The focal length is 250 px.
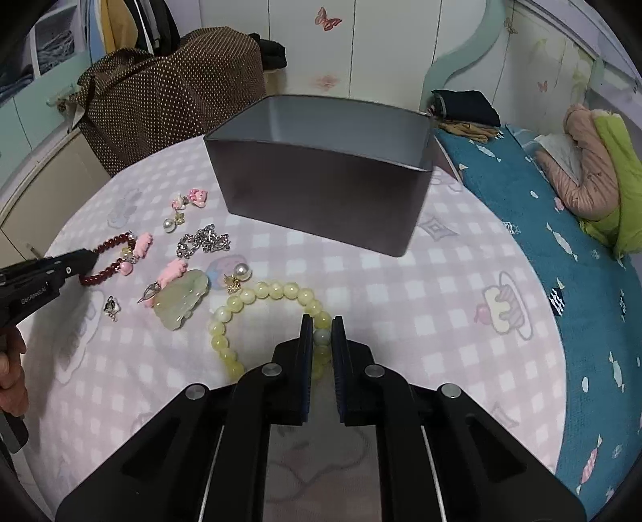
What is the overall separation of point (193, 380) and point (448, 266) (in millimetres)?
176

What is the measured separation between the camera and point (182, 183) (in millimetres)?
221

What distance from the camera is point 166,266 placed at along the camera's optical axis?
0.529 feet

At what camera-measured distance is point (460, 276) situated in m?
0.149

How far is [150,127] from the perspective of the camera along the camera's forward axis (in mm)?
483

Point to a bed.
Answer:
[562,241]

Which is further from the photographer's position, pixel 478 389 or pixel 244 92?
pixel 244 92

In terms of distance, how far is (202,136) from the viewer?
0.285 metres

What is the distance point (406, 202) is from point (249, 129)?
141mm

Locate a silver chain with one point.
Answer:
(205, 243)

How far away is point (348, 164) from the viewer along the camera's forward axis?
118mm

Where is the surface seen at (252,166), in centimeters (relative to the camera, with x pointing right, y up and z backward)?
(-4.2, 5.8, -14.0)

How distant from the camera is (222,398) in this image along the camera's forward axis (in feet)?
0.209

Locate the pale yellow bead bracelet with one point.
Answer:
(257, 295)

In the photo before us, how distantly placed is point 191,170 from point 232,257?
0.146m

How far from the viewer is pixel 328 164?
0.400 feet

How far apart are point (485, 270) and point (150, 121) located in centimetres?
76.1

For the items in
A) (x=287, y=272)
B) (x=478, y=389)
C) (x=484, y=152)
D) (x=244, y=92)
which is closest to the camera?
(x=478, y=389)

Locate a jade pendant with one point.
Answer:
(181, 301)

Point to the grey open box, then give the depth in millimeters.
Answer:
(321, 177), 130 millimeters

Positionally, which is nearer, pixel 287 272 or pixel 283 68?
pixel 287 272

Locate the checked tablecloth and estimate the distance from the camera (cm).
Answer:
(441, 321), 13.2 cm

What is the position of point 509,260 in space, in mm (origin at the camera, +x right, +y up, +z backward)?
(150, 1, -155)
